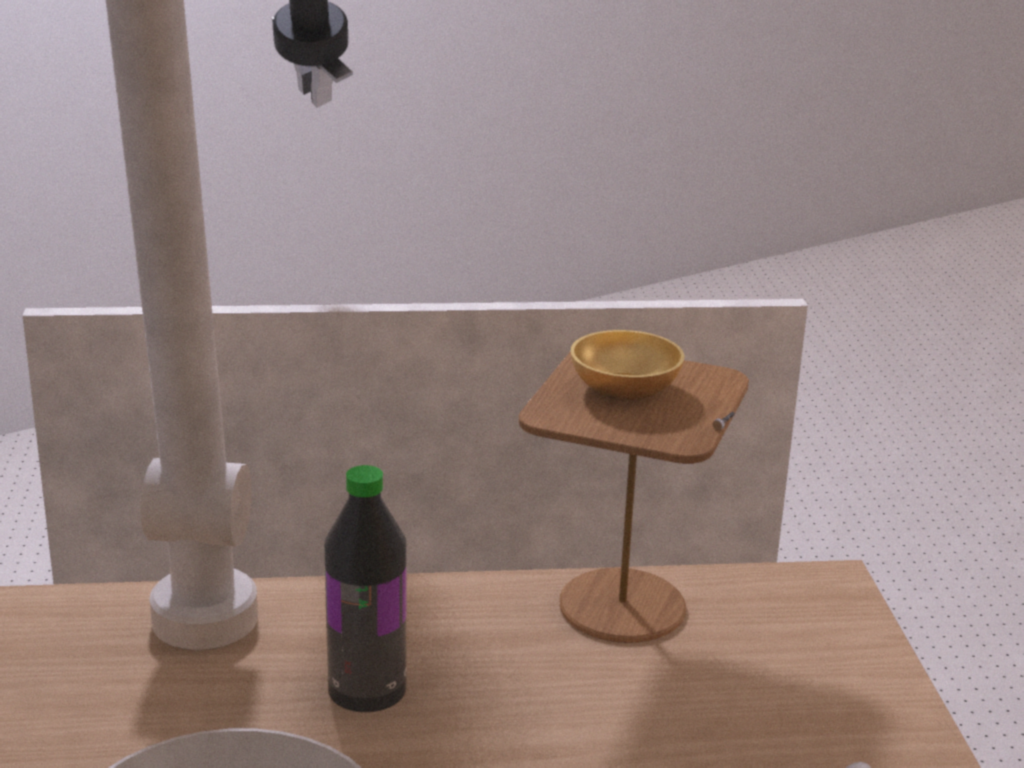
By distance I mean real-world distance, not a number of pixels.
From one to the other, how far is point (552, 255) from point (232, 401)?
2610mm

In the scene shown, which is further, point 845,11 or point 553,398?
point 845,11

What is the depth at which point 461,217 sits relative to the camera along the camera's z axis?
13.326ft

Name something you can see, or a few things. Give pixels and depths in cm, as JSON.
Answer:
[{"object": "bottle", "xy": [365, 599], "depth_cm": 126.0}]

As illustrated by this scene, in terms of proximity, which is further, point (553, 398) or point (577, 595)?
point (577, 595)

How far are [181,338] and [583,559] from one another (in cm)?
75.8

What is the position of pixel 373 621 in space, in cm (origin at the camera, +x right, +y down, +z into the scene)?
(-11.3, 19.5, 127.0)

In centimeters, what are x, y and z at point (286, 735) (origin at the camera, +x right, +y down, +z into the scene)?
(-17.6, 27.4, 120.8)

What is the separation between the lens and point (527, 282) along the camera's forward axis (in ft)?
14.009

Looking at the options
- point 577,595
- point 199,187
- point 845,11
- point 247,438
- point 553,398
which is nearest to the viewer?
point 199,187

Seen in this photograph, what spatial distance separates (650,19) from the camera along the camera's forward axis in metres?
4.165

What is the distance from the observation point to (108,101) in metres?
3.409

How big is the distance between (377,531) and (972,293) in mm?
3625

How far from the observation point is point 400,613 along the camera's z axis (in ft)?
4.222

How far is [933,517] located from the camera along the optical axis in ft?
10.990

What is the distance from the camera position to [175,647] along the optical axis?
4.542ft

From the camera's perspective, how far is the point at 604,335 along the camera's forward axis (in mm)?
1405

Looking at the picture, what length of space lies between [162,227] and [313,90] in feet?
1.819
